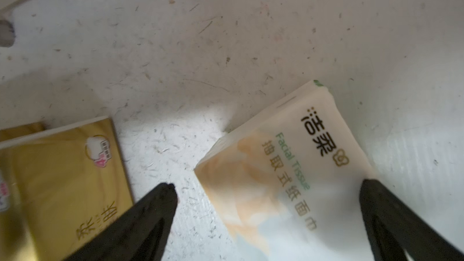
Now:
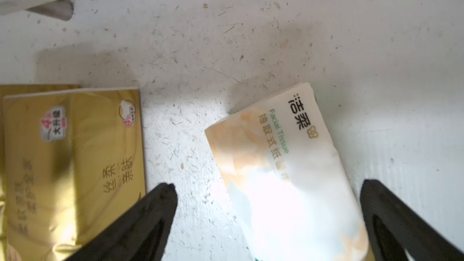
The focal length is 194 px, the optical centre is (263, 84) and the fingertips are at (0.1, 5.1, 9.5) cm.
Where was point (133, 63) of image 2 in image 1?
[98, 86]
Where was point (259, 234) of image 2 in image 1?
out of view
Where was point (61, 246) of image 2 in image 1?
out of view
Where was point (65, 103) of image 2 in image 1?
[1, 163]
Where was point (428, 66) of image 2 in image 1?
out of view
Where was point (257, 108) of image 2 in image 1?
[259, 133]
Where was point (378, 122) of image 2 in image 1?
[413, 117]
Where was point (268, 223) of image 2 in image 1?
out of view
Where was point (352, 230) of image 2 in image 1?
out of view
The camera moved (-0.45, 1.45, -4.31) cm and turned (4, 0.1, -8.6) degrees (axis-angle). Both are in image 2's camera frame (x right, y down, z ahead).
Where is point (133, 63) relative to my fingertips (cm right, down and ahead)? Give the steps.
Same point in image 1: (98, 86)
Lens distortion: small
Corrected for the turn = (98, 86) rotated by (-4, -0.1, 8.6) degrees = (98, 75)
Parallax in x = 98 - 133 = -35 px
Pixels from centre = 98 - 263 = -165 px
Depth = (focal length * move right - pixels from centre * move ahead) / parallax = (194 * (-0.45) - (-165) * (-4.31)) / (-35) = (-87.3 - 711.15) / (-35) = -798.45 / (-35) = 22.8 cm
Right of the camera ≈ -15.3 cm
Down from the camera ≈ -2.3 cm
Offset = (right, down, depth) - fingertips = (-15.3, -2.3, 22.8) - (0.1, 5.1, 9.5) = (-15.4, -7.4, 13.3) cm
If I closed now, would that point be between the fingertips? no
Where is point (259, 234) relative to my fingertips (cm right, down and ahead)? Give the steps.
Same point in image 1: out of view, so can't triangulate
Depth by eye ≈ 14.7 cm
Right of the camera ≈ -0.3 cm
Down from the camera ≈ 10.6 cm
Offset = (right, down, depth) - fingertips = (-0.3, 10.6, 14.7) - (0.1, 5.1, 9.5) = (-0.4, 5.5, 5.2) cm
If I closed now, would that point be between the fingertips? no
